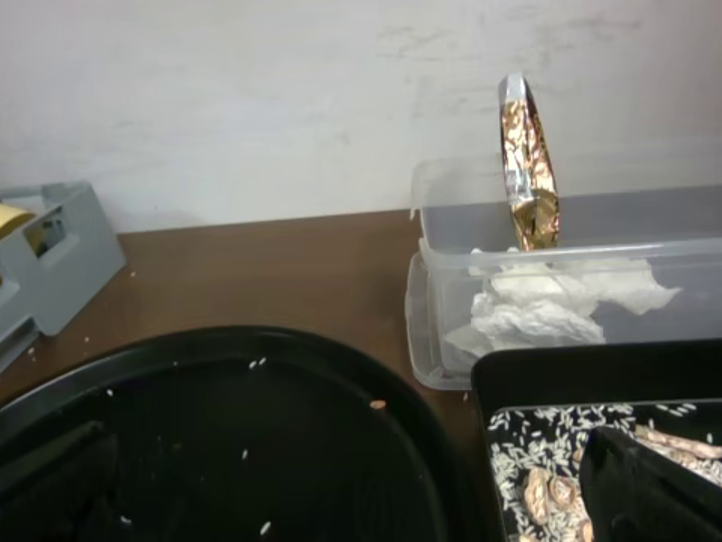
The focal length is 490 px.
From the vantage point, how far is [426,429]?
0.292m

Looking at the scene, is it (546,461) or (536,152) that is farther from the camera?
(536,152)

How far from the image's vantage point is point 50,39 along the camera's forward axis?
548 millimetres

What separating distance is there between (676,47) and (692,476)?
576 mm

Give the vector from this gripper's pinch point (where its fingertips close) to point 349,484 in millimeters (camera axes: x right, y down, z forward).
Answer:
(-3, 87, 184)

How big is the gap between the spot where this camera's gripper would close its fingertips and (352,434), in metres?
0.226

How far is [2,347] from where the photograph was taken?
402mm

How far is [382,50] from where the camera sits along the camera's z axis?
53.0 cm

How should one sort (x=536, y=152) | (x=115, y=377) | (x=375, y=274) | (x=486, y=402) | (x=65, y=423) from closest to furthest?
(x=486, y=402), (x=65, y=423), (x=115, y=377), (x=536, y=152), (x=375, y=274)

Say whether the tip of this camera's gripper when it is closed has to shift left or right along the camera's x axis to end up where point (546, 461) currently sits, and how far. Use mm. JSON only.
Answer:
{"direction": "right", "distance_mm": 108}

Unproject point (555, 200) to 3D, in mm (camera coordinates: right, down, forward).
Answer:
(162, -58, 412)

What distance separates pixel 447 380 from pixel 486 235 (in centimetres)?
18.0

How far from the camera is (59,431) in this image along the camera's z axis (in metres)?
0.344

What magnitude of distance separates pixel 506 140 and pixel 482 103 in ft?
0.510

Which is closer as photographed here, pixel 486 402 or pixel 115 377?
pixel 486 402

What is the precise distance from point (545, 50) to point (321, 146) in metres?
0.266

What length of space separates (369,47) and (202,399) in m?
0.401

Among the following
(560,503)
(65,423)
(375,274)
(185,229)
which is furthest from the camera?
(185,229)

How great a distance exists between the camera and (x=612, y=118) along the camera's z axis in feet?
1.801

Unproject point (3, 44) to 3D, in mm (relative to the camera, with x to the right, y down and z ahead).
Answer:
(-419, -266, 554)

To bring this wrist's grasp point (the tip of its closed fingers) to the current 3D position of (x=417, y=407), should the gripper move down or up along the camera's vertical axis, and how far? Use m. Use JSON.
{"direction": "down", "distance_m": 0.050}

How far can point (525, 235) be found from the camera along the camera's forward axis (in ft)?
1.368

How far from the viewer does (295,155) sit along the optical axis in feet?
1.961

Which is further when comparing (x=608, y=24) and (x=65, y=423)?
(x=608, y=24)

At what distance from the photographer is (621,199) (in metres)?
0.451

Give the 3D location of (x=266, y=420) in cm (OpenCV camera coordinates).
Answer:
(-6.4, 10.1, 32.8)

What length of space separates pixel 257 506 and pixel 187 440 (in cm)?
7.8
